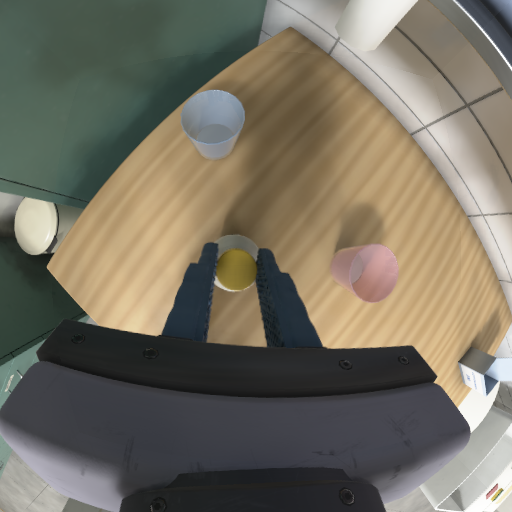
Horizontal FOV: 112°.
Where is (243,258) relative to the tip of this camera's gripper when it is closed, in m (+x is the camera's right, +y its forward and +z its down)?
(0.006, -0.013, -0.001)

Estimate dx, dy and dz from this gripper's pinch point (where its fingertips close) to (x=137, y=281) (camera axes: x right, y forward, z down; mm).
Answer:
(-149, 127, 33)

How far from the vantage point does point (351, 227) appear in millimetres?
364

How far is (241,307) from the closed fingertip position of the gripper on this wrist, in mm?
161

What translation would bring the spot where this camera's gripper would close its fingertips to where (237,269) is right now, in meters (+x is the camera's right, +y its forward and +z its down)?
(0.001, -0.013, 0.007)

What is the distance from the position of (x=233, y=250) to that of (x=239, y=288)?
2.9cm

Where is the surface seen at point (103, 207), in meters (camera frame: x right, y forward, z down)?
(-0.216, 0.323, -0.069)

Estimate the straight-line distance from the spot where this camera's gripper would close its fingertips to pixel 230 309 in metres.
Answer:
0.16

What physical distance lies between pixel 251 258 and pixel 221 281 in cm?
2.8

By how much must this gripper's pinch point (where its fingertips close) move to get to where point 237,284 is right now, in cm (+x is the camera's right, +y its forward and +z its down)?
(0.1, -1.2, 1.9)

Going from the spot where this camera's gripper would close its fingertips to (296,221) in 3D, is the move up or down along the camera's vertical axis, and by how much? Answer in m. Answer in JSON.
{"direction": "up", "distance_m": 0.050}

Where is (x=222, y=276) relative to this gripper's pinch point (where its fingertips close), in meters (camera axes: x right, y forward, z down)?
(-0.010, -0.014, 0.013)

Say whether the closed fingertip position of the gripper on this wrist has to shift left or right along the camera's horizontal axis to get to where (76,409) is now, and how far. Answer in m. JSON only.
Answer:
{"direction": "left", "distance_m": 0.025}

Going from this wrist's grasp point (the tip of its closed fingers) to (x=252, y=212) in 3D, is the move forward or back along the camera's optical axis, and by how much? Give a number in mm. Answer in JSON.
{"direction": "forward", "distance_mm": 139}

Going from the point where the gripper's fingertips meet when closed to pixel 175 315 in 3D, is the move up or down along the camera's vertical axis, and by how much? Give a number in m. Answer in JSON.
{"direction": "down", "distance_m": 0.022}

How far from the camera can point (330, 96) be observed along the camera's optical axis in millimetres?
349

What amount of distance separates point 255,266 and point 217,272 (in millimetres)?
29

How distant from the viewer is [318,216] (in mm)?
358

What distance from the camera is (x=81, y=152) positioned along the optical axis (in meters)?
0.30

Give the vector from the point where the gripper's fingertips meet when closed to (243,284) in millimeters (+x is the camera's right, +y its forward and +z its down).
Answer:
(6, -11, 19)
